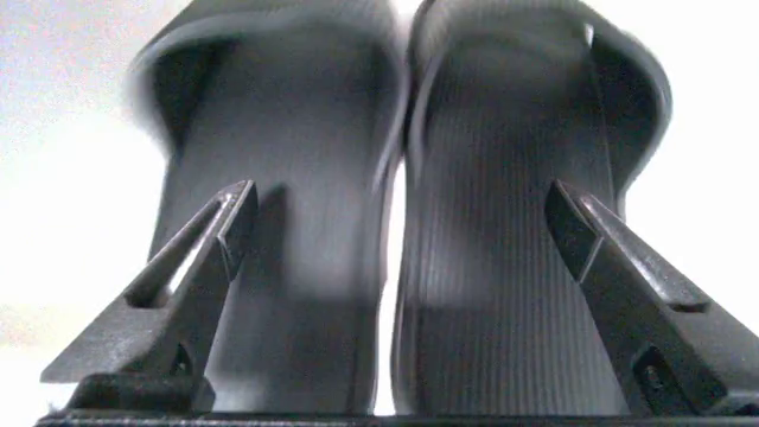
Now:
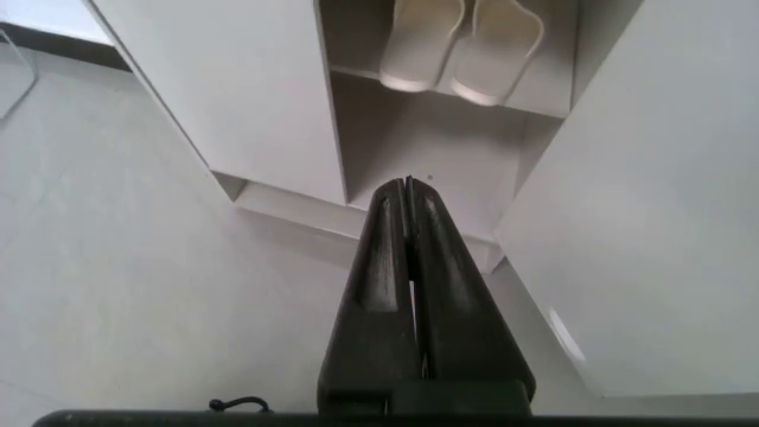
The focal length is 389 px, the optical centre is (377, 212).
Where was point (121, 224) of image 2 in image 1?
out of view
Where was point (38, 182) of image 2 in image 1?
out of view
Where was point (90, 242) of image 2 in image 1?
out of view
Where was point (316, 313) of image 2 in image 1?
out of view
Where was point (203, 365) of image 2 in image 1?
out of view
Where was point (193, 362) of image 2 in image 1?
out of view
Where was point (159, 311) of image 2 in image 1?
out of view
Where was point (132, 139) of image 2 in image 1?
out of view
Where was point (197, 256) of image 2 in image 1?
out of view
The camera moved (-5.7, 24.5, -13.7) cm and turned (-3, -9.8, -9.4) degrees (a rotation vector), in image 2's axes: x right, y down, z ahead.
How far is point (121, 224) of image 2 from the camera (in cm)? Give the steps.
Same point in image 1: out of view, so can't triangulate
Estimated depth ≈ 77.2 cm
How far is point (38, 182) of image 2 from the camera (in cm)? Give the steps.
Same point in image 1: out of view, so can't triangulate
Estimated depth ≈ 83.8 cm
